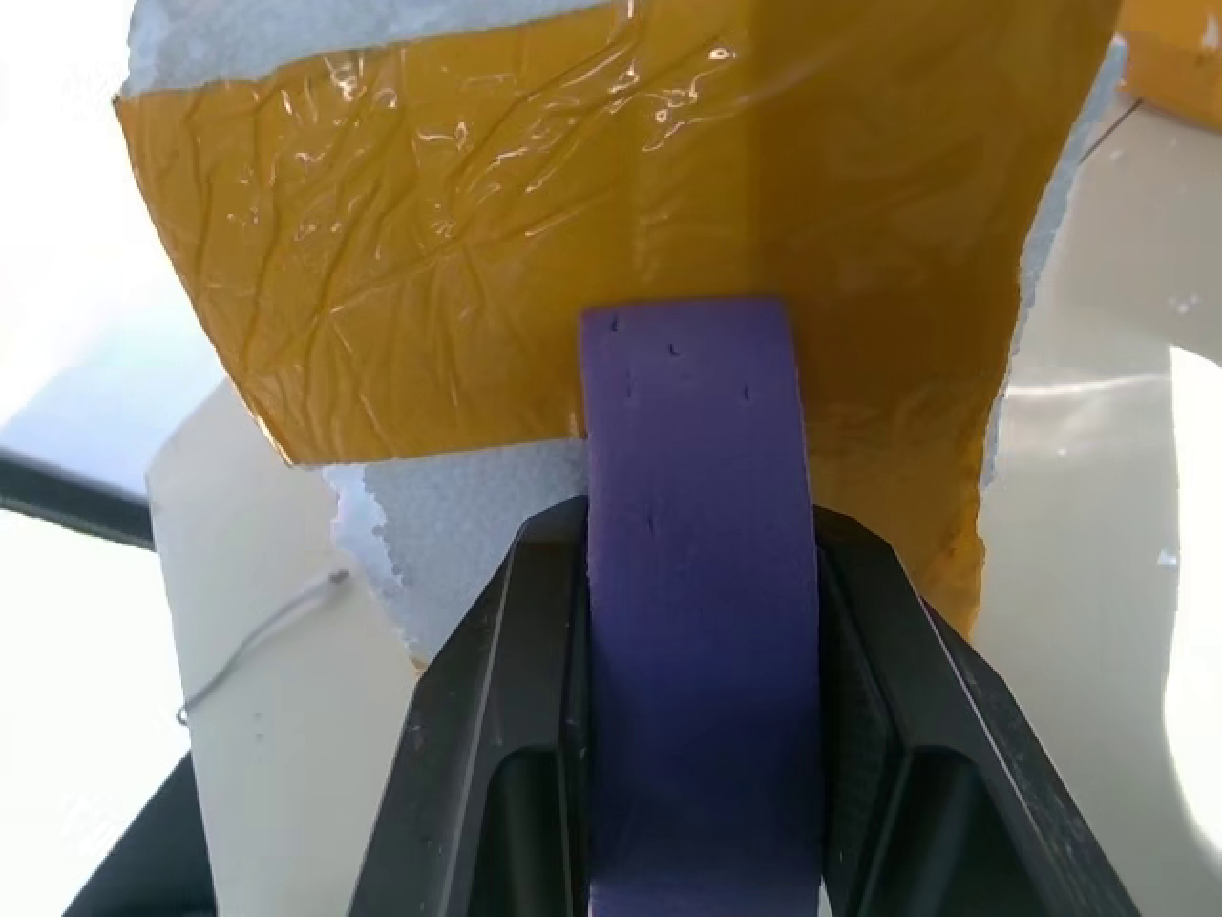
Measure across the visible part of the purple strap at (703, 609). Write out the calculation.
Physical size ≈ 2.1 cm
Endpoints: (591, 611), (818, 607)
Size in the image = √((818 − 591)² + (611 − 607)²) = 227 px
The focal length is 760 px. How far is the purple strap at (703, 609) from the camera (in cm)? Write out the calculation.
Distance from the camera = focal length × physical size / size in the image = 760 × 2.1 / 227 = 7.0 cm
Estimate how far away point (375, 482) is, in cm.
10.2
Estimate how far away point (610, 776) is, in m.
0.068
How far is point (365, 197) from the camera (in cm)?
8.0
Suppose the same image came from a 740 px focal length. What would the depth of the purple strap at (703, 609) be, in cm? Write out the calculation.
Distance from the camera = focal length × physical size / size in the image = 740 × 2.1 / 227 = 6.8 cm
